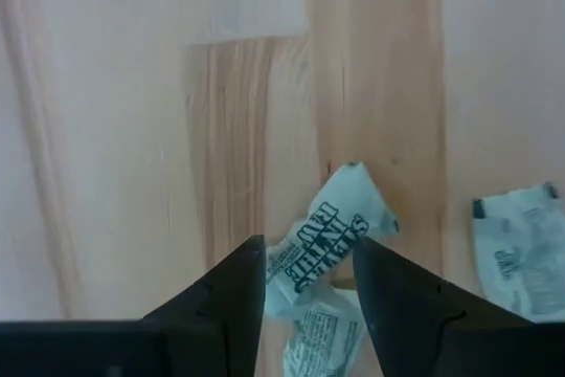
> What's the distance to the white sachet at 524,246 from the camera position? [inches] Just the number.
4.6
> Where does the white sachet at 524,246 sit laterally compared with the fingertips? [inches]
right: 2.9
